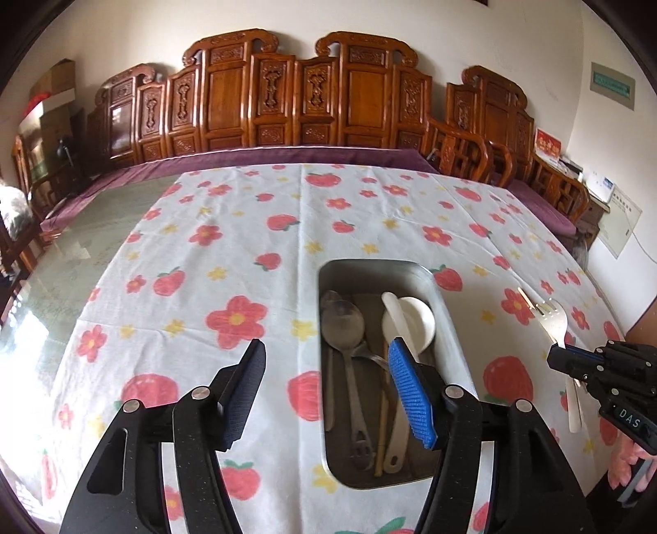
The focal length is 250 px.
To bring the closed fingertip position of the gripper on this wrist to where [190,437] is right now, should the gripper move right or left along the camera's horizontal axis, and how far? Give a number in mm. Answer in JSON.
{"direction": "left", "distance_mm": 37}

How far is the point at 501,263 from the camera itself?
36.7 cm

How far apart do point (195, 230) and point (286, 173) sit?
274 millimetres

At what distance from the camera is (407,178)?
58.0 centimetres

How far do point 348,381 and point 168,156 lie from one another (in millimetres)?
1447

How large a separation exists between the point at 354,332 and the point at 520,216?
61.5 centimetres

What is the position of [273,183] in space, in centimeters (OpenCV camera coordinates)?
(-11.8, -20.8, 51.0)

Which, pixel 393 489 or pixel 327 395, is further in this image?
pixel 327 395

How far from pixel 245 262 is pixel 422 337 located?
9.45 inches

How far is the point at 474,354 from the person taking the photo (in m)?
0.244

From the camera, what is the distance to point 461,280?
1.081 ft

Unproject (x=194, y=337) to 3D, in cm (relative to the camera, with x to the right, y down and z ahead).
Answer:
(-14.4, 6.3, 24.1)

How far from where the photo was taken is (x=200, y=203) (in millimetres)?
447

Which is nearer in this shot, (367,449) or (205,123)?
(367,449)

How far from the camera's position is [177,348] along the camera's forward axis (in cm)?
22.9

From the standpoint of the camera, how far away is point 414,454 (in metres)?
0.171

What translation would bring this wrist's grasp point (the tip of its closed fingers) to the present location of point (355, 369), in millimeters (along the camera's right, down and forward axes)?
(26, 51, 100)

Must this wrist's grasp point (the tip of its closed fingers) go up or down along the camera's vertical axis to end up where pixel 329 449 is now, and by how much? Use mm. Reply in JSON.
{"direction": "down", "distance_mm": 106}

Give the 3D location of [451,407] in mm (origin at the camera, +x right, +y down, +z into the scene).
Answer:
(39, 40, 66)

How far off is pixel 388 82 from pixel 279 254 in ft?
3.900

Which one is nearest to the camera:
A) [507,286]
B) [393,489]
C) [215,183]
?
[393,489]

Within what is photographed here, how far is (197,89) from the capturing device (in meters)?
0.895

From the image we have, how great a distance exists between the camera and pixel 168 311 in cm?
26.2

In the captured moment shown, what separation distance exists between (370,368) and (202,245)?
297mm

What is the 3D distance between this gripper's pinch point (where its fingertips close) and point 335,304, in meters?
0.127

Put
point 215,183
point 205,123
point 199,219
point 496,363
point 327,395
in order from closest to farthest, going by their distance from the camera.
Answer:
point 327,395, point 496,363, point 199,219, point 215,183, point 205,123

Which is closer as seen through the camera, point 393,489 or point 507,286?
point 393,489
